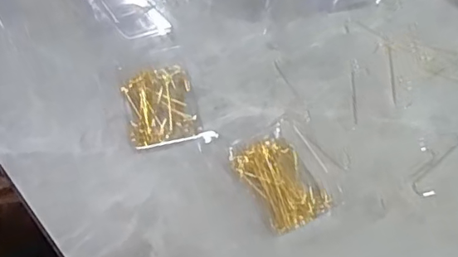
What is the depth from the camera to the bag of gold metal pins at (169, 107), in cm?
42.7
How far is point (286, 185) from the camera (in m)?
0.391
